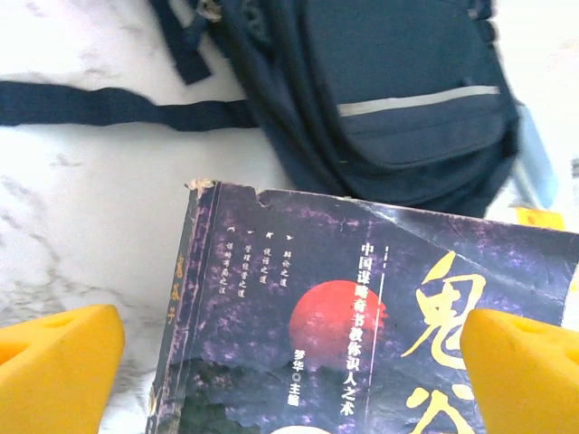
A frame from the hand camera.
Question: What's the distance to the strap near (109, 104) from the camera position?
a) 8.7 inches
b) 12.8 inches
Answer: a

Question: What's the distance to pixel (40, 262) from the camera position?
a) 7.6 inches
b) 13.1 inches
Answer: a

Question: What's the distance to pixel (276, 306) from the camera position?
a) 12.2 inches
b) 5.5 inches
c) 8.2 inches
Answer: b

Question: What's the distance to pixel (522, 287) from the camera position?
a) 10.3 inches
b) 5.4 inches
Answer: b

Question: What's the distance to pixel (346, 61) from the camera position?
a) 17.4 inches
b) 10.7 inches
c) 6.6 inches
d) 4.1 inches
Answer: b

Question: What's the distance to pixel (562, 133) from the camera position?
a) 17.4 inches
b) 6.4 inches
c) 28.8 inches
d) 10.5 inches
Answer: c

